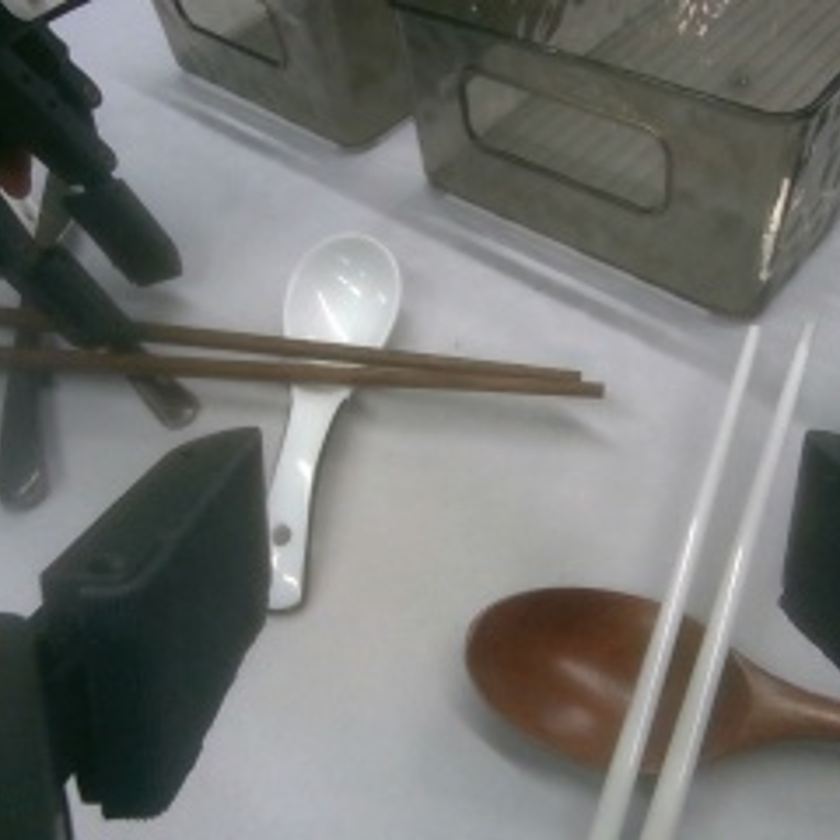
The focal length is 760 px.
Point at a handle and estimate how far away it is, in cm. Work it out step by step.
Position in the image: (316, 400)
Edge pixels: (271, 607), (320, 388)
Size in the image = √((320 - 271)² + (607 - 388)²) = 224 px
Real size ≈ 7.0 cm
Distance from the camera = focal length · real size / size in the image = 760 · 7.0 / 224 = 23.8 cm
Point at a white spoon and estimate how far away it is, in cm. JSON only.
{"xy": [341, 302], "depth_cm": 26.8}
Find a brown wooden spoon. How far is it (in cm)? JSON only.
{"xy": [558, 638], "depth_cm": 18.0}
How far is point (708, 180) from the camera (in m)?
0.218
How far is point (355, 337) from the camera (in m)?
0.260
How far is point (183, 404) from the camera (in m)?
0.263
